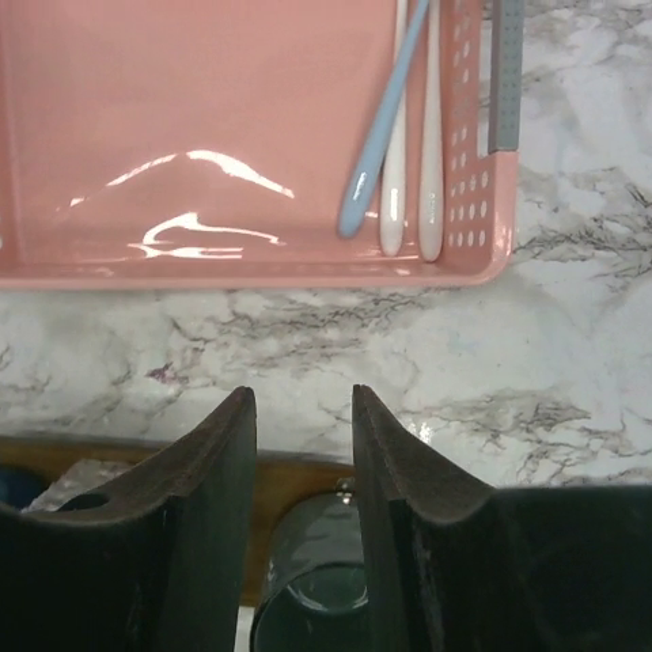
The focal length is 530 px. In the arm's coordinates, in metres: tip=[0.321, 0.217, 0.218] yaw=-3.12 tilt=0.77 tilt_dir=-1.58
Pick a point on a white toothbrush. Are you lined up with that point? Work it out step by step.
White toothbrush: pixel (391, 220)
Spot straight below the gripper: (308, 329)
Error right in the image ≈ 0.053 m
Error up in the image ≈ 0.069 m
Image right, in the arm's axes = (cos(yaw), sin(yaw)) = (cos(-3.12), sin(-3.12)) = (-1.000, -0.022)
Image up, in the arm's axes = (-sin(yaw), cos(yaw)) = (0.022, -1.000)
Move = error right × image right + error up × image up = 0.053 × (-1.000, -0.022) + 0.069 × (0.022, -1.000) = (-0.051, -0.070) m
Goal = tip + move = (0.321, 0.217) + (-0.051, -0.070) = (0.270, 0.147) m
Distance to move = √((-0.051)² + (-0.070)²) = 0.087 m
Lined up (within 0.02 m)? 0.087 ≥ 0.02, so no
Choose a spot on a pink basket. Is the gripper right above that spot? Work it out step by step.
Pink basket: pixel (152, 143)
Spot straight below the gripper: (308, 329)
Error right in the image ≈ -0.092 m
Error up in the image ≈ 0.118 m
Image right, in the arm's axes = (cos(yaw), sin(yaw)) = (cos(-3.12), sin(-3.12)) = (-1.000, -0.022)
Image up, in the arm's axes = (-sin(yaw), cos(yaw)) = (0.022, -1.000)
Move = error right × image right + error up × image up = -0.092 × (-1.000, -0.022) + 0.118 × (0.022, -1.000) = (0.095, -0.116) m
Goal = tip + move = (0.321, 0.217) + (0.095, -0.116) = (0.416, 0.101) m
Distance to move = √(0.095² + (-0.116)²) = 0.150 m
Lined up (within 0.02 m)? 0.150 ≥ 0.02, so no
